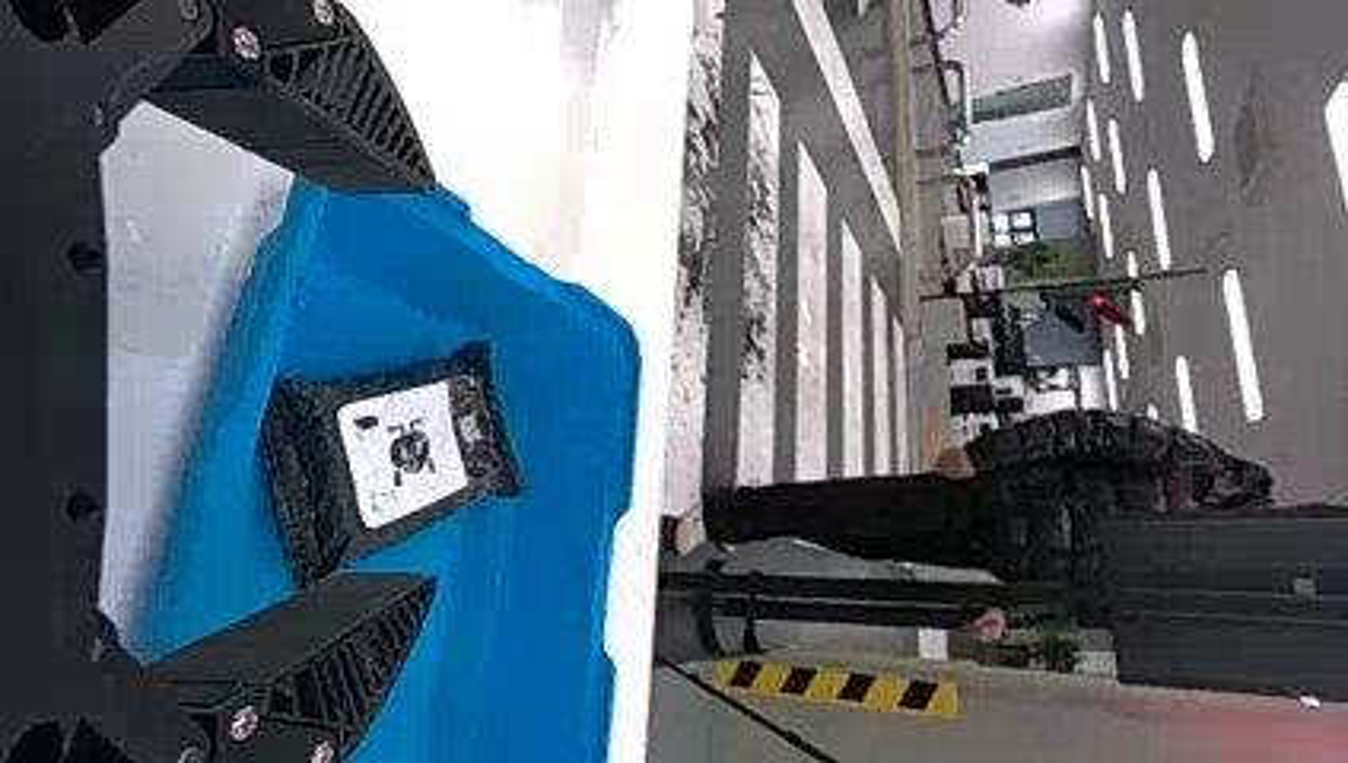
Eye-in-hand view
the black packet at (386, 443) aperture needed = 0.075 m
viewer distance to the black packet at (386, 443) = 0.313 m
